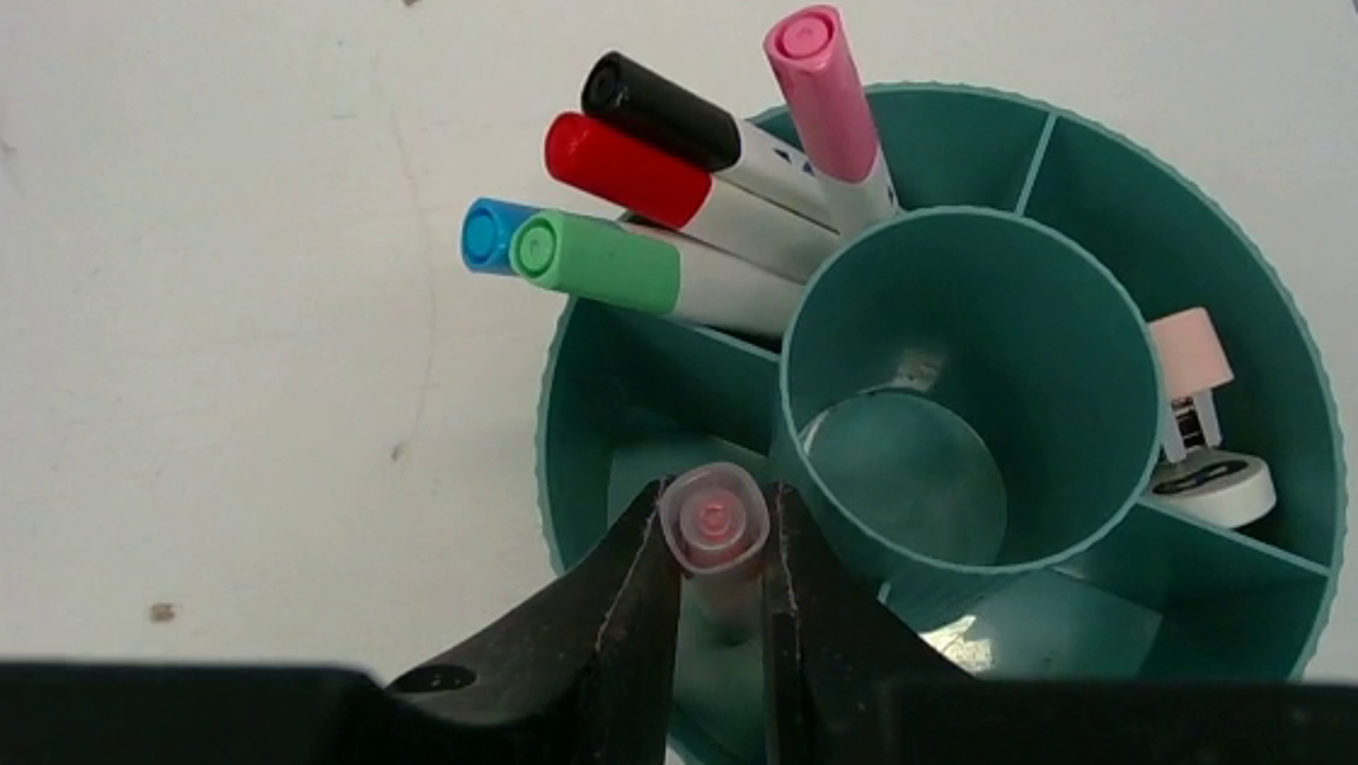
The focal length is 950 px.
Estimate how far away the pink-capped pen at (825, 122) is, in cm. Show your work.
True size ≈ 1.1 cm
Opposite edges: (800, 131), (866, 109)
Apparent size = √((866 - 800)² + (131 - 109)²) = 70 px
Distance = focal length · true size / apparent size = 950 · 1.1 / 70 = 14.9 cm
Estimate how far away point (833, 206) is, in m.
0.17
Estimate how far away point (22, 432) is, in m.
0.27
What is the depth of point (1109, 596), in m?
0.23
